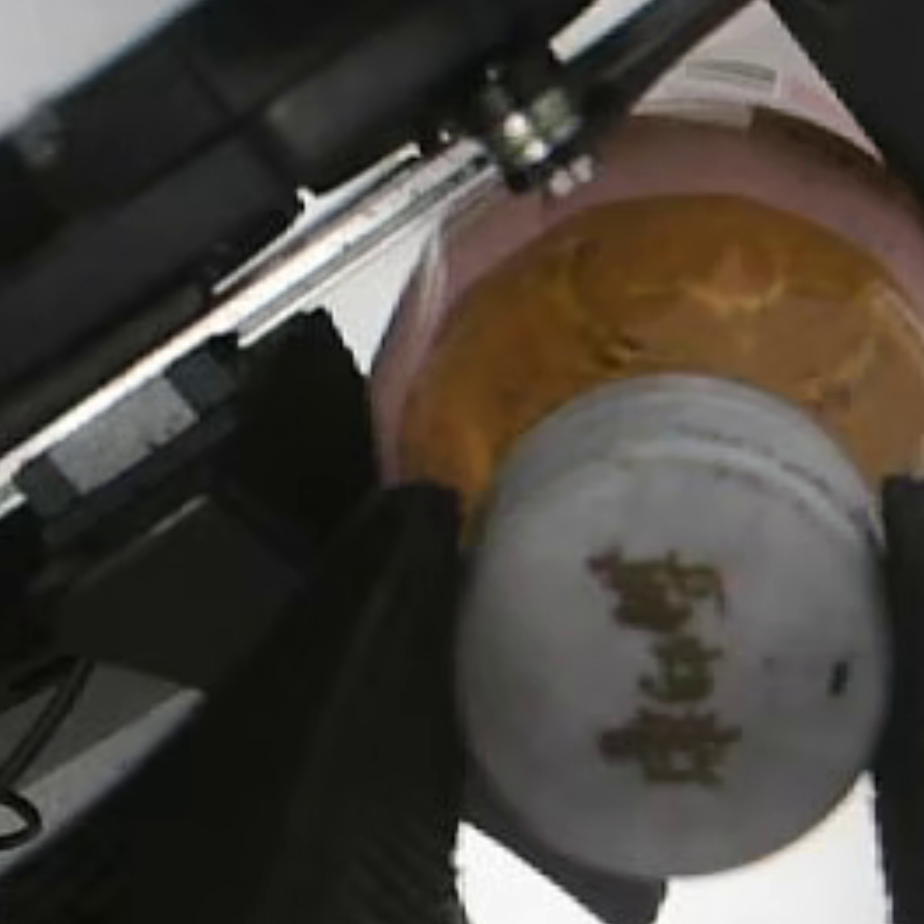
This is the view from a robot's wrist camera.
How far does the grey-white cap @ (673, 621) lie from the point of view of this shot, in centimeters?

10.7

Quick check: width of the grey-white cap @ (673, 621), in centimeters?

2.6

